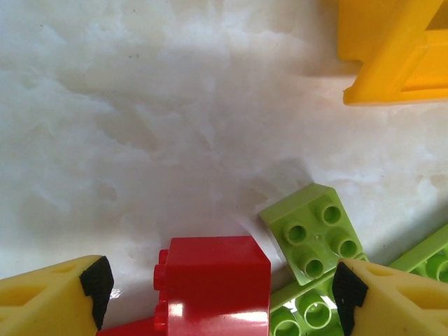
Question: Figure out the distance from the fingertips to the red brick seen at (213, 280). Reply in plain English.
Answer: Straight-line range from the fingertips to the red brick seen at (213, 280): 0.7 cm.

